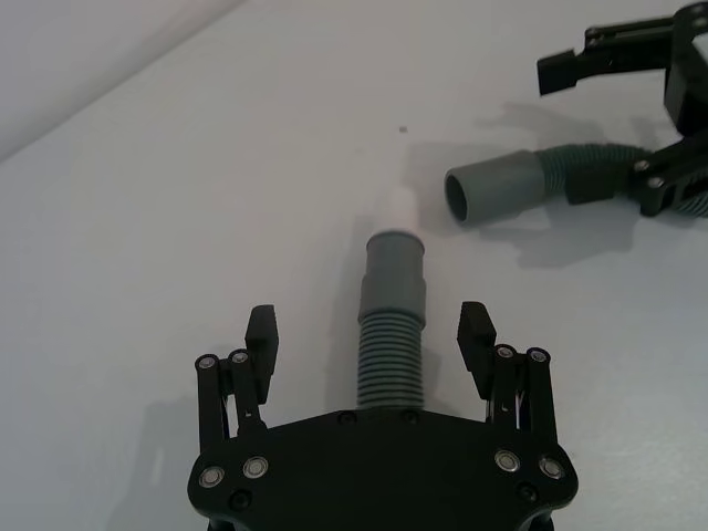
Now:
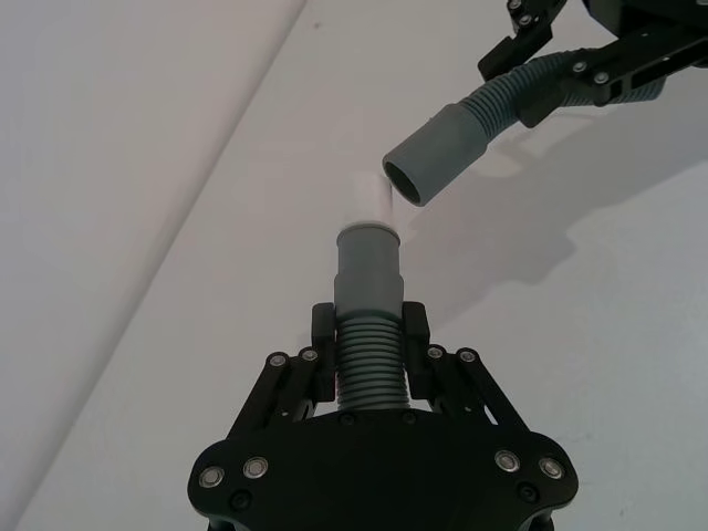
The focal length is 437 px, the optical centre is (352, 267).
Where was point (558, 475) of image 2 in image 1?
on the gripper
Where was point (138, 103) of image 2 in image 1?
out of view
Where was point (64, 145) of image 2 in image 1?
out of view
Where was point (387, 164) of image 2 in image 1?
moved
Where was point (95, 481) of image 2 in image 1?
out of view
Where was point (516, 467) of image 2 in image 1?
on the gripper
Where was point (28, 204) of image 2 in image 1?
out of view
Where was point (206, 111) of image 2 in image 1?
out of view
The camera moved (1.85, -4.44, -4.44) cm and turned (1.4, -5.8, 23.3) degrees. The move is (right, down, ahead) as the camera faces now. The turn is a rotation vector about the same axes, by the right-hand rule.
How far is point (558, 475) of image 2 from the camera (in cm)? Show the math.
Match in image 1: it moves with the camera, so can't triangulate
Estimated depth ~ 9.0 cm
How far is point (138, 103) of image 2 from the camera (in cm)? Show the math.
Match in image 1: out of view, so can't triangulate
Estimated depth ~ 30.0 cm
